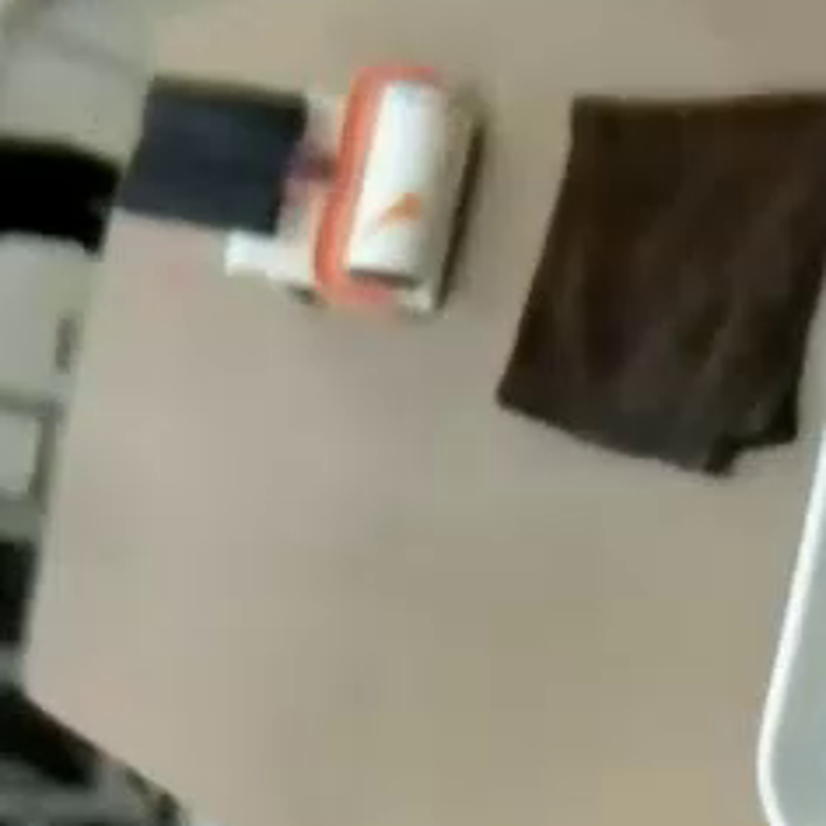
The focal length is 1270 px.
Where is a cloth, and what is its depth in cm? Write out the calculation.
Location: (694, 222)
Edges: (637, 454), (717, 102)
Span in pixels = √((717 − 637)² + (454 − 102)²) = 361 px
Physical span ≈ 16.5 cm
Depth = focal length × physical span / span in pixels = 1270 × 16.5 / 361 = 58.0 cm
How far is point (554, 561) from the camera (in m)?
0.59
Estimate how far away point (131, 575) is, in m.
0.91
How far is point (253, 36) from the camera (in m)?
0.91
